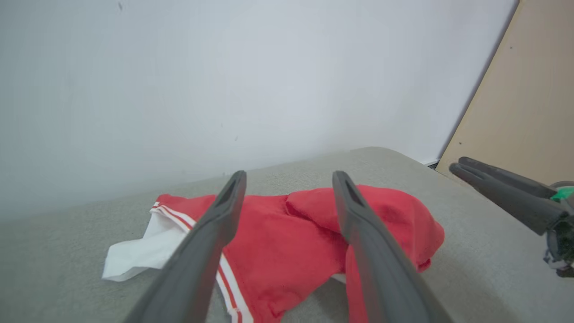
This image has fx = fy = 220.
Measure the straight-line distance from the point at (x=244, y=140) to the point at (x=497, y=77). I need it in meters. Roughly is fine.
Straight line: 1.15 m.
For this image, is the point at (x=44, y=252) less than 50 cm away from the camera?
Yes
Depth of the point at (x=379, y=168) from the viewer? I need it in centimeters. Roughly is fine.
I'd estimate 49 cm.
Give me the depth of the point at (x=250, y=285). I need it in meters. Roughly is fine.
Around 0.18 m.
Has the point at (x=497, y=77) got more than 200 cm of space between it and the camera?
No
